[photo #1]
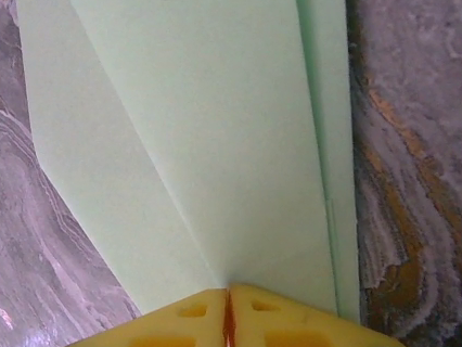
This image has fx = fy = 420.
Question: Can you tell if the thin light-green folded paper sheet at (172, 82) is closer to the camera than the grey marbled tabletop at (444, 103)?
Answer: No.

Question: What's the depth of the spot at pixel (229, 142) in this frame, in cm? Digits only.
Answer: 8.2

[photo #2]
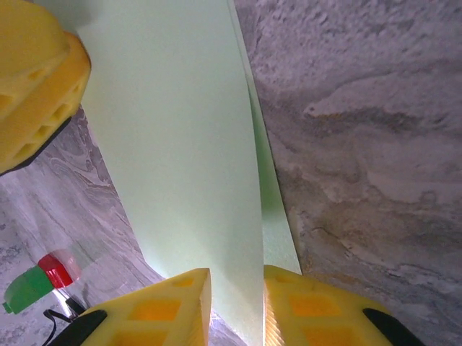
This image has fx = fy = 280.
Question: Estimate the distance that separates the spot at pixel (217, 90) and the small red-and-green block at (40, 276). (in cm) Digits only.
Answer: 42.3

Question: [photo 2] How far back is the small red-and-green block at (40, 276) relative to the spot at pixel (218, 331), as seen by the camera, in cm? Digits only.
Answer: 22.6

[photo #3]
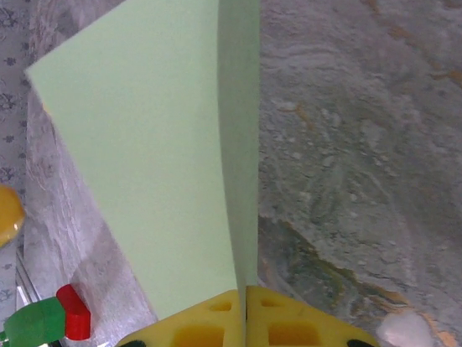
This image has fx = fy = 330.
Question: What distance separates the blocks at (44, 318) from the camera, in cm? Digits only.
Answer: 33.0

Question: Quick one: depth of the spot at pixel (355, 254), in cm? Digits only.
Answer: 12.9

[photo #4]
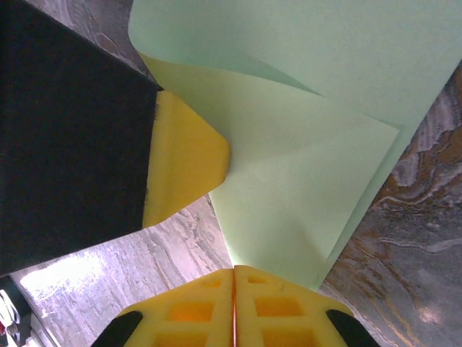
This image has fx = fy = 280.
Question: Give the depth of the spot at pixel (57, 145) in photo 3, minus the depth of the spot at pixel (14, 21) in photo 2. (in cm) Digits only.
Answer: 30.5

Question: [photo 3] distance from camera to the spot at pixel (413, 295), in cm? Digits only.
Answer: 11.3

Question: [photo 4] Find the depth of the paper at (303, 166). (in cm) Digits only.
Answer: 8.9

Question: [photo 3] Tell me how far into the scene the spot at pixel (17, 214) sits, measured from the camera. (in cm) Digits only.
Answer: 16.3

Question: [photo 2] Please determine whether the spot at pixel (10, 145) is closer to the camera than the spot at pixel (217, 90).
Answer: No.

